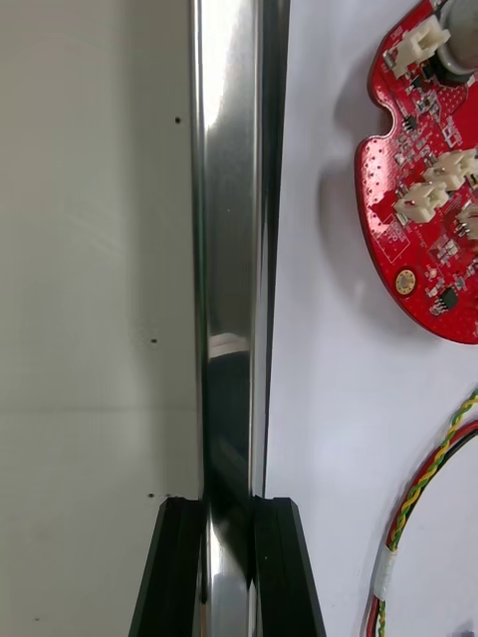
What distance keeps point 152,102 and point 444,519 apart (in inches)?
7.47

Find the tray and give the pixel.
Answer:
(227,250)

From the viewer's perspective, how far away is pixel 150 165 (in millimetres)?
110

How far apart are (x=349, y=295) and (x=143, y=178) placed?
0.073m

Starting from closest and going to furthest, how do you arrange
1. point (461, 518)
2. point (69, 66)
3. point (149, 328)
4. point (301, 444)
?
point (69, 66)
point (149, 328)
point (301, 444)
point (461, 518)

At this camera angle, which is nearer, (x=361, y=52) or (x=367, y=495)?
(x=361, y=52)

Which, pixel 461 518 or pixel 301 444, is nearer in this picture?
pixel 301 444

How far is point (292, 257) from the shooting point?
12.3 cm

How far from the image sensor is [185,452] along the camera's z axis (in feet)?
0.456

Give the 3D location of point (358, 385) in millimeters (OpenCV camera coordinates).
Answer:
(45, 24, 140)

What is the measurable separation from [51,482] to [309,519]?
9.8 centimetres

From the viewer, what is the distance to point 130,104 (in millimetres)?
105

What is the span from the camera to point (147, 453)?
0.137 m

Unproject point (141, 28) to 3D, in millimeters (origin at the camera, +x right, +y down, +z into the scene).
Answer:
(-23, -75, 100)

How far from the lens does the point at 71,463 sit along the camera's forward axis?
13.5 cm

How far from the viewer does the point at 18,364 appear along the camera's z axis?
122 mm

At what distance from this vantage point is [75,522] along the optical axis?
14.2 centimetres

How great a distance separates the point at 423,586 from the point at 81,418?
0.167 meters
